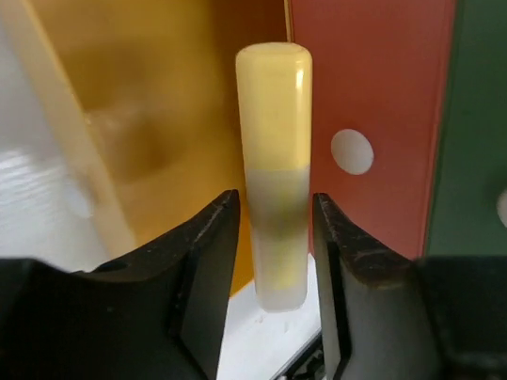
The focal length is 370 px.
gripper advance to level with the yellow drawer located at 127,37 = 8 cm
the yellow drawer located at 127,37 horizontal side vs hand = Left
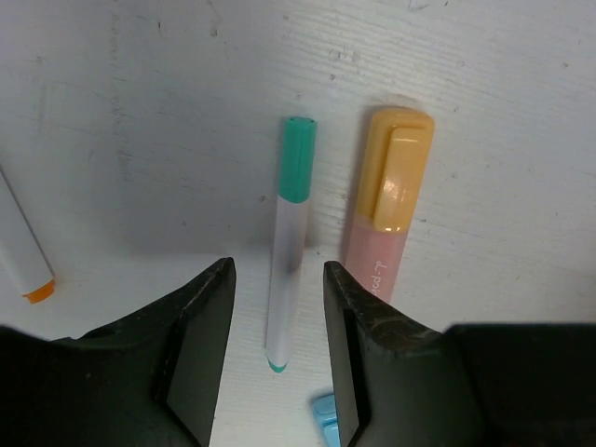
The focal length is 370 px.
gripper advance to level with the green lid located at 301,129 = 3 cm
